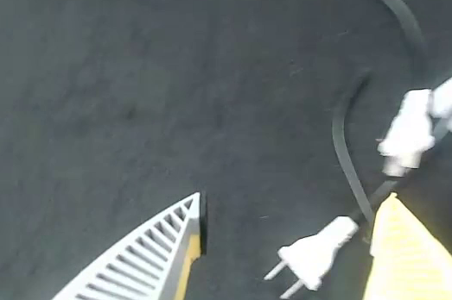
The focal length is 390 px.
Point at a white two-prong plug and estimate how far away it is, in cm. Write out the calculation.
Pixel: (312, 258)
Endpoints: (294, 244), (330, 267)
Apparent size = sqrt((330 - 294)**2 + (267 - 244)**2) = 43 px
Physical size ~ 2.2 cm
Depth = focal length * physical size / apparent size = 390 * 2.2 / 43 = 20.0 cm
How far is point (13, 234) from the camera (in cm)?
25.3
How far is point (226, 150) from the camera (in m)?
0.24
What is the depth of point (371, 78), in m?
0.24
